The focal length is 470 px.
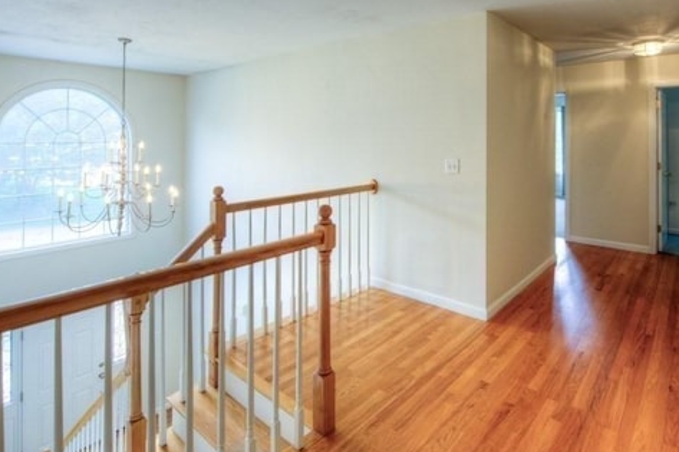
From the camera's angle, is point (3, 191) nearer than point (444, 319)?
No

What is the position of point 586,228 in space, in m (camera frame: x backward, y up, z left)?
(-6.12, -0.04, -3.36)

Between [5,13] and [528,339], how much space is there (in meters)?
4.50

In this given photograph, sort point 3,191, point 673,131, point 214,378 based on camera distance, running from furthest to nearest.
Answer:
1. point 673,131
2. point 3,191
3. point 214,378

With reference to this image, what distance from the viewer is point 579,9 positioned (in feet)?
11.2

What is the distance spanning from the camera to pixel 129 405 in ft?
7.85

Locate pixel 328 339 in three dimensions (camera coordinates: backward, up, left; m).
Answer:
(-2.23, -0.55, 0.05)

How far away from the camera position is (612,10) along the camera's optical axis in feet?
11.2

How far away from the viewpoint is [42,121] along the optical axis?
555cm

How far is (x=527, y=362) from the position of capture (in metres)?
2.84

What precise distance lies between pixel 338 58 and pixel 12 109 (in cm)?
356

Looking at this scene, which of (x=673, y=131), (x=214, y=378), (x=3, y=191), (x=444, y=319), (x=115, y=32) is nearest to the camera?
(x=214, y=378)

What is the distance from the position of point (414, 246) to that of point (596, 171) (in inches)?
133

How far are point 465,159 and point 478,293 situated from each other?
106 centimetres

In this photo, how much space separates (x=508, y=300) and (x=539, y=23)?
91.6 inches

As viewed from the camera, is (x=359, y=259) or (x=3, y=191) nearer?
(x=359, y=259)

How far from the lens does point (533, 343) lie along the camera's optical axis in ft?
10.2

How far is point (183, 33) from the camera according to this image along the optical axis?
4.26 metres

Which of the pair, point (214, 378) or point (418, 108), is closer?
point (214, 378)

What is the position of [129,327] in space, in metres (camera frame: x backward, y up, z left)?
(-2.21, -0.48, 0.96)

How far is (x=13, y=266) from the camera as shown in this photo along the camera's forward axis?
522 centimetres

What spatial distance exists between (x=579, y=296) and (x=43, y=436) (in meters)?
5.83

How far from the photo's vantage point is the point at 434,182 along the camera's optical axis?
3.84 m
